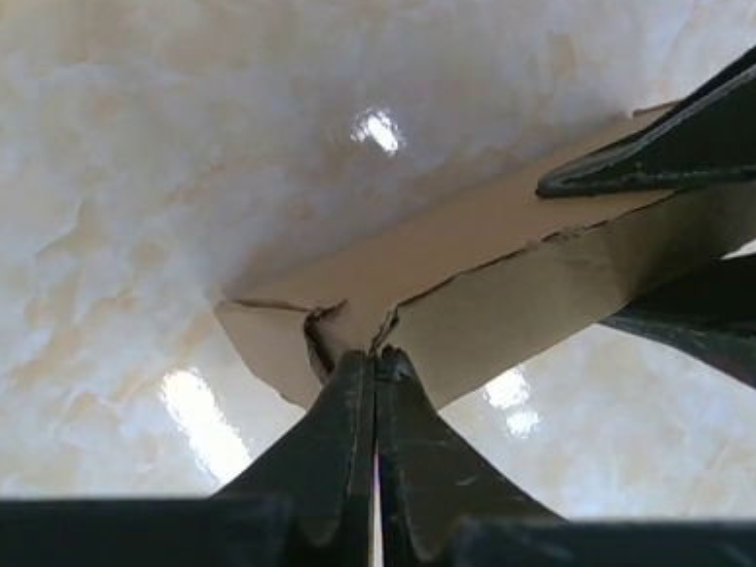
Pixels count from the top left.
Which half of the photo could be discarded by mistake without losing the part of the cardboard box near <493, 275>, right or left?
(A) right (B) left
(B) left
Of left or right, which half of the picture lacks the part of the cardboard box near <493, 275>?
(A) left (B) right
(A) left
